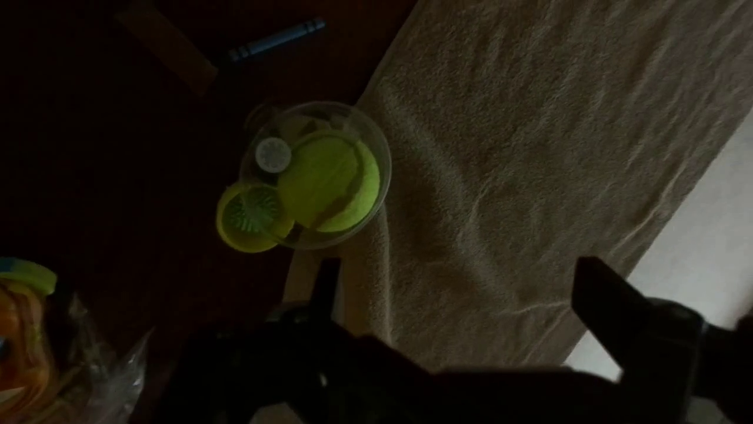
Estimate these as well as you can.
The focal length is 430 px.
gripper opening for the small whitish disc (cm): 1.9
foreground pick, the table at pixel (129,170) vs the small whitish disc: small whitish disc
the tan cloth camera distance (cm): 46.1
